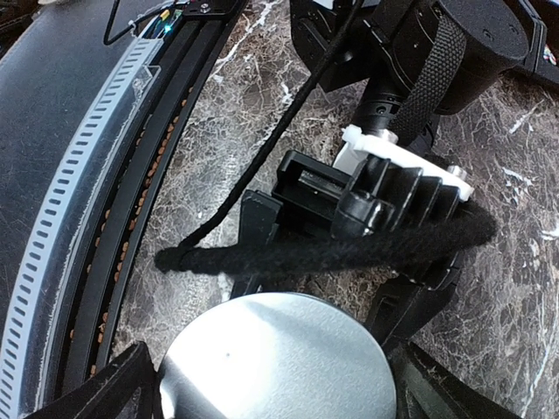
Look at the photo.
Say the depth of the silver metal lid located at x=284, y=355. Answer: 9.1 cm
How far should the fingers shift up or down, in the wrist frame, to be in line with the silver metal lid located at x=284, y=355? Answer: up by 0.4 cm
Lateral shift needed to align the end effector with the silver metal lid located at x=284, y=355? Answer: right by 0.4 cm
